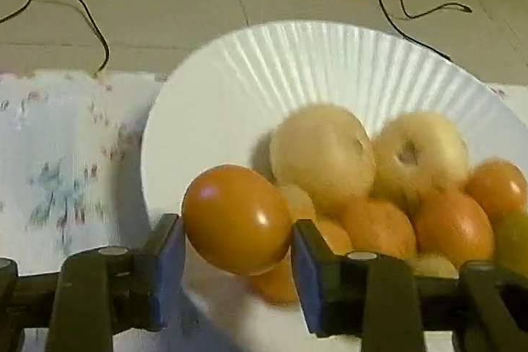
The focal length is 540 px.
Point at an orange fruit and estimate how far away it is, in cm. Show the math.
Position in the image: (236, 219)
Edges: (190, 183), (283, 257)
Apparent span = sqrt((283 - 190)^2 + (257 - 183)^2) = 119 px
Real span: about 3.4 cm
Distance from the camera = focal length * real span / apparent span = 540 * 3.4 / 119 = 15.4 cm
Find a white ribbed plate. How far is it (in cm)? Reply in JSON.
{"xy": [254, 73], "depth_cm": 27.3}
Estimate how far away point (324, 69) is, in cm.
29.1
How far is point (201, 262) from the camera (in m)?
0.186
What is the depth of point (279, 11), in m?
0.977
